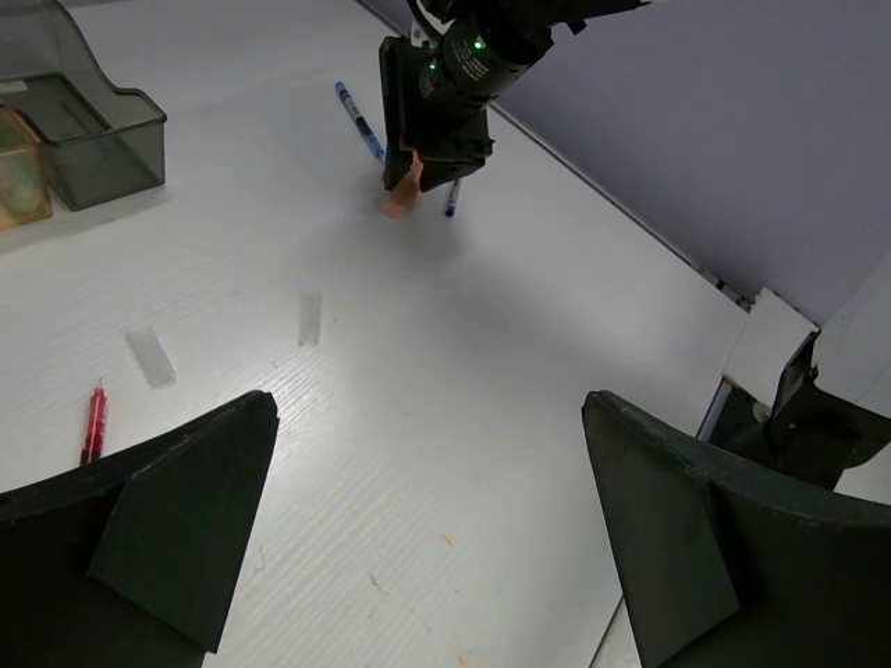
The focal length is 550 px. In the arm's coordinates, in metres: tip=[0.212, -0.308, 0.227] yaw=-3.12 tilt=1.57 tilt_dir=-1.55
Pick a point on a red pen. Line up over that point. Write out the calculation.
Red pen: at (96, 425)
Going straight down, the gripper lands at: (314, 593)
Gap right in the picture ≈ -0.137 m
Gap up in the picture ≈ 0.078 m
Picture right, in the arm's axes = (cos(yaw), sin(yaw)) = (cos(-3.12), sin(-3.12)) = (-1.000, -0.022)
Picture up, in the arm's axes = (-sin(yaw), cos(yaw)) = (0.022, -1.000)
Move = gap right · picture right + gap up · picture up = -0.137 · (-1.000, -0.022) + 0.078 · (0.022, -1.000) = (0.139, -0.075) m
Target = tip + move = (0.212, -0.308) + (0.139, -0.075) = (0.351, -0.383) m
Distance to move = √(0.139² + (-0.075)²) = 0.158 m
Lined up before the move (within 0.02 m)? 0.158 ≥ 0.02, so no
